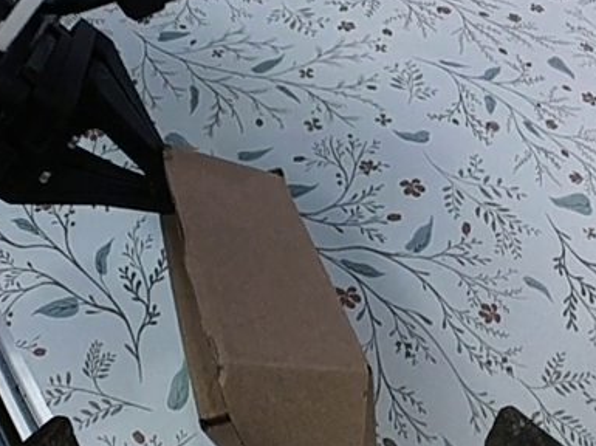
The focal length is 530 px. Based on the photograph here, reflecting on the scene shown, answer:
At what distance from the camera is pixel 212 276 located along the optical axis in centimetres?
16.9

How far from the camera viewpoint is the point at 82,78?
0.16 m

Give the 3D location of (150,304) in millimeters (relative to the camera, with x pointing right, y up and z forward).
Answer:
(-91, -52, 320)

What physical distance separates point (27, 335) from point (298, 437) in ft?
0.76

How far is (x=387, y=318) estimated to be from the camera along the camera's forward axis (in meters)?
0.31

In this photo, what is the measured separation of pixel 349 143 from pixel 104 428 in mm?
259

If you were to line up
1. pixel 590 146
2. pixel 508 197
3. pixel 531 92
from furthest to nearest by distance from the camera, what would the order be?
pixel 531 92 > pixel 590 146 > pixel 508 197

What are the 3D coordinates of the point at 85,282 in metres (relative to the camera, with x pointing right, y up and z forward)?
(-0.140, -0.041, 0.329)

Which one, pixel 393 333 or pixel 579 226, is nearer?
pixel 393 333

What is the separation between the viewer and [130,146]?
0.19m

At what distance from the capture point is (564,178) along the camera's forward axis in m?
0.36

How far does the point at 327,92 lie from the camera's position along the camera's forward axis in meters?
0.42

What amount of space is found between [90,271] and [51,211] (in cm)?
6.8

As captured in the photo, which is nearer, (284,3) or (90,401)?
(90,401)

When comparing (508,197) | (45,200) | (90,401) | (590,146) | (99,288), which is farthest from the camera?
(590,146)

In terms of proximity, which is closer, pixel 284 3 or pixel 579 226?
pixel 579 226

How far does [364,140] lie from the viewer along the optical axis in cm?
39.0

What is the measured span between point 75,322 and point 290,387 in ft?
0.68

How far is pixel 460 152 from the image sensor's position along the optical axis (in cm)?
38.0

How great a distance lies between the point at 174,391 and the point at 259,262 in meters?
0.14

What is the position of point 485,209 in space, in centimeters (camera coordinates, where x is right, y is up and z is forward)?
(12.9, 0.8, 34.9)

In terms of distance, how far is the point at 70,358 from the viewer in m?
0.30

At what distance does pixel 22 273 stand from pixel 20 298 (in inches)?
0.79
